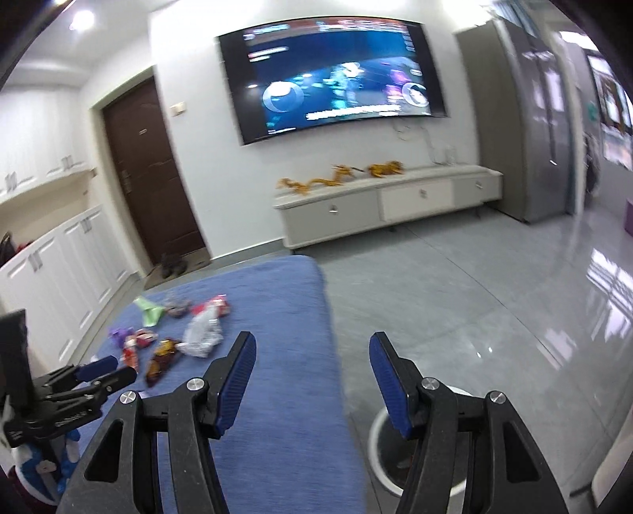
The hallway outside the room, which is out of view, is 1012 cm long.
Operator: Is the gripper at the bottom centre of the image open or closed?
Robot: The gripper is open.
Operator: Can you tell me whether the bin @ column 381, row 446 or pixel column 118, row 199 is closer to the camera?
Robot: The bin @ column 381, row 446
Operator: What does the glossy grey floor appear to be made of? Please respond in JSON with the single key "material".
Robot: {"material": "tile"}
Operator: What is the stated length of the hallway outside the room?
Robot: The stated length of the hallway is 1012 cm.
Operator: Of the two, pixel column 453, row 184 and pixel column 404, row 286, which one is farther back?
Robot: Pixel column 453, row 184
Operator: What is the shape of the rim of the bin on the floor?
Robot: The rim of the bin is round.
